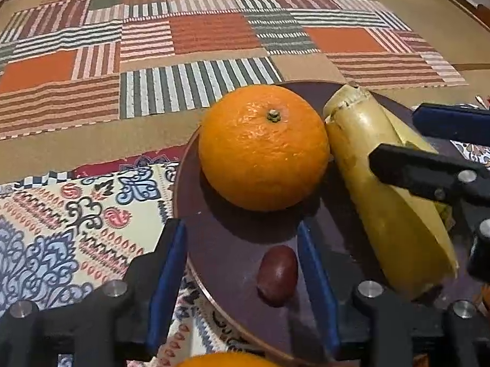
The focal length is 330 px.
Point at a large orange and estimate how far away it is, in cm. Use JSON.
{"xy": [262, 139], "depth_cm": 14.5}
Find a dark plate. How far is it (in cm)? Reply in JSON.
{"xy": [230, 239], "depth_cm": 16.0}
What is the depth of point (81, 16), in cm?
71.6
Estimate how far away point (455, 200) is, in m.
0.095
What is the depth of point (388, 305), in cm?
6.9
